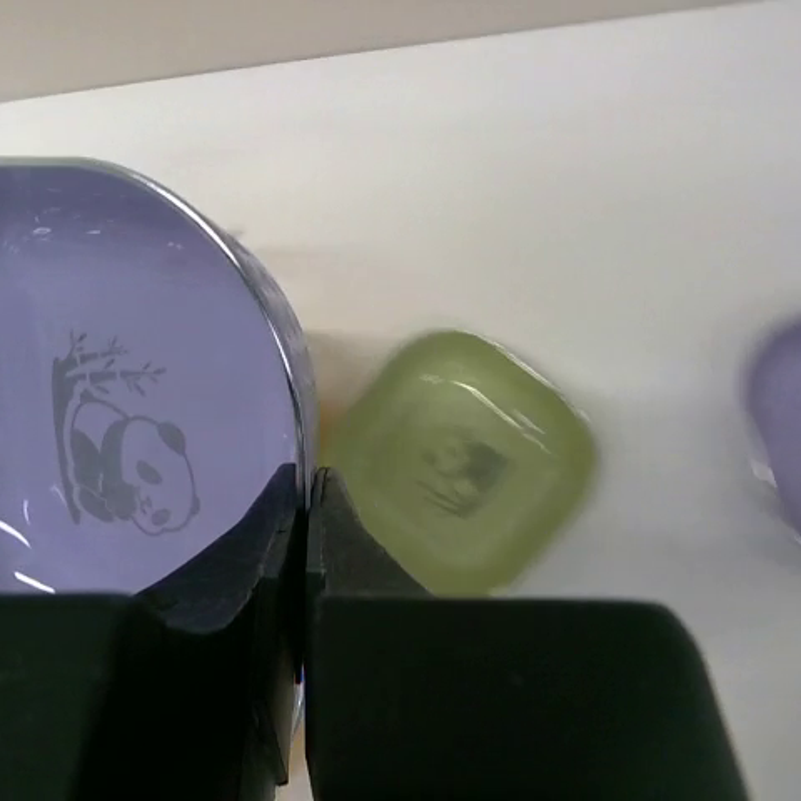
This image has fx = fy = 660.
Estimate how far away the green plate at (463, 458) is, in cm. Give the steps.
Physical span ≈ 14.5 cm
Edge pixels: (372, 384), (550, 540)
Span in pixels = √((550 − 372)² + (540 − 384)²) = 237 px
Depth = focal length × physical span / span in pixels = 660 × 14.5 / 237 = 40.4 cm
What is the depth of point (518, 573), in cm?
39.5
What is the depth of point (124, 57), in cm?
51.1
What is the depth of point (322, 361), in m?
0.453
